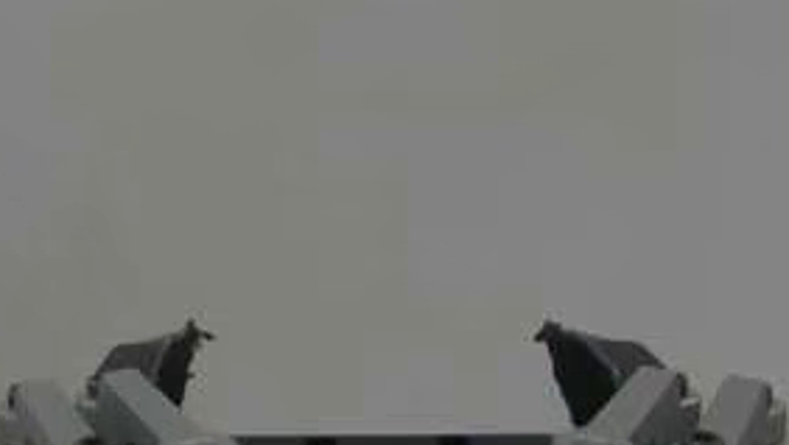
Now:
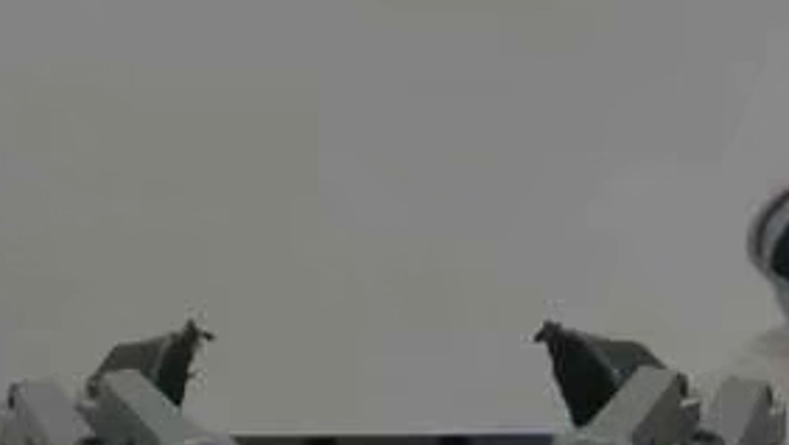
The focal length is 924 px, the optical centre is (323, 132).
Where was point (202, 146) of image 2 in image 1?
[255, 178]
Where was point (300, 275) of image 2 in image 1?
[352, 306]
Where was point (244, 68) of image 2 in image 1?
[297, 101]
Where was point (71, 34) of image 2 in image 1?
[126, 69]
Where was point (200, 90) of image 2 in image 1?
[252, 123]
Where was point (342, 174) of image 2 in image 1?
[394, 205]
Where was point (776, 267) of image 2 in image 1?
out of view
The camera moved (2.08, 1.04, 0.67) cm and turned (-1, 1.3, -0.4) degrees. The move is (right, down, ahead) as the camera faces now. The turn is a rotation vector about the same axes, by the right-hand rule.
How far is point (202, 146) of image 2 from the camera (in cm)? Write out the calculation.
Same point in image 1: (255, 178)
Lens distortion: small
Corrected for the turn = (255, 178) rotated by (1, -1.3, 0.4) degrees = (234, 161)
Disparity in x = 234 - 202 = 32 px
Pixels from centre = 234 - 323 = -89 px
Depth = (focal length · move right - pixels from centre · move ahead) / disparity = (924 · 2.08 - (-89) · 0.67) / 32 = (1921.92 - (-59.63)) / 32 = 1981.55 / 32 = 61.9 cm
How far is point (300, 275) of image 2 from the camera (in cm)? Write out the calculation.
Same point in image 1: (352, 306)
Lens distortion: small
Corrected for the turn = (352, 306) rotated by (1, -1.3, 0.4) degrees = (330, 289)
Disparity in x = 330 - 300 = 30 px
Pixels from centre = 330 - 323 = 7 px
Depth = (focal length · move right - pixels from centre · move ahead) / disparity = (924 · 2.08 - 7 · 0.67) / 30 = (1921.92 - 4.69) / 30 = 1917.23 / 30 = 63.9 cm
